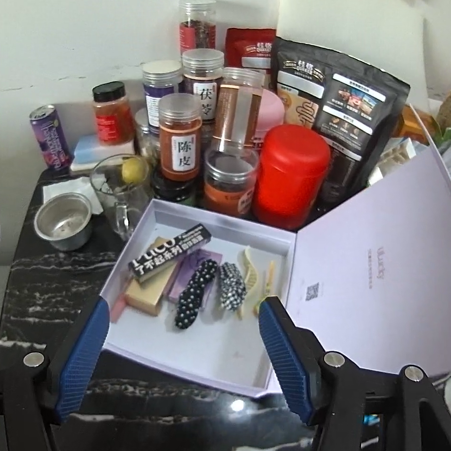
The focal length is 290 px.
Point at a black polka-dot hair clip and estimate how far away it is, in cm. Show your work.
Pixel: (196, 293)
Edges: (178, 328), (208, 259)
Apparent size = √((208 - 178)² + (328 - 259)²) = 75 px
Real size ≈ 9.9 cm
Distance from the camera = focal length · real size / apparent size = 290 · 9.9 / 75 = 38.3 cm
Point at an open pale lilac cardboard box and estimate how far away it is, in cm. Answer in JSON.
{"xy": [228, 362], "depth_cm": 33.5}
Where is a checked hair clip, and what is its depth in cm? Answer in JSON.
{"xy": [232, 286], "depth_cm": 34.8}
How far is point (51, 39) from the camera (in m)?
0.40
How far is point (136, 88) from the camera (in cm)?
49.6
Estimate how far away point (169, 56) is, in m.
0.45
